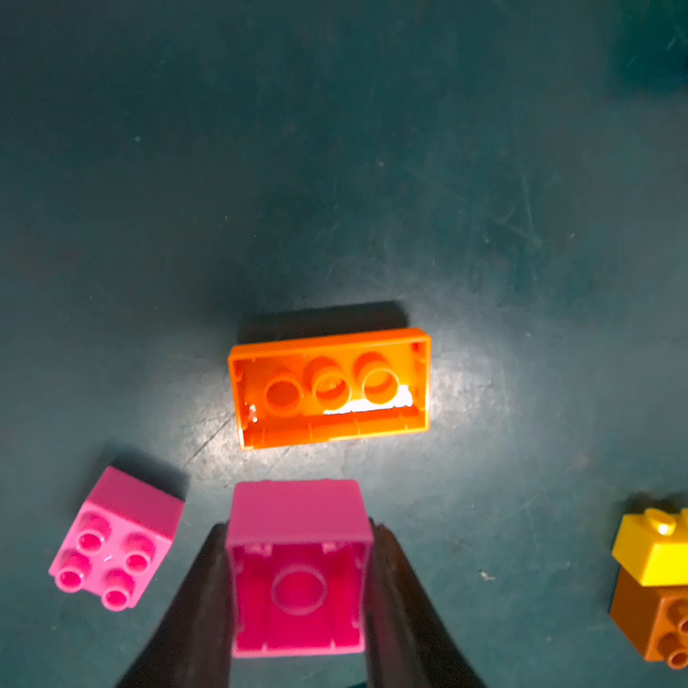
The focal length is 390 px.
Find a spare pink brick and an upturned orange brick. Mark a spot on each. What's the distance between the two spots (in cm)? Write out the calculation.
Spare pink brick: at (116, 536), depth ~ 12.8 cm
Upturned orange brick: at (331, 387), depth ~ 12.7 cm
Offset in the image plane ~ 8.5 cm
Depth offset = 12.8 - 12.7 = 0.1 cm
Distance = sqrt(offset in the image plane**2 + depth offset**2) = sqrt(8.5**2 + 0.1**2) = 8.5 cm
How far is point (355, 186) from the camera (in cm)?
11.8
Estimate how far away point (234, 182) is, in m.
0.116
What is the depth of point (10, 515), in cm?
14.3
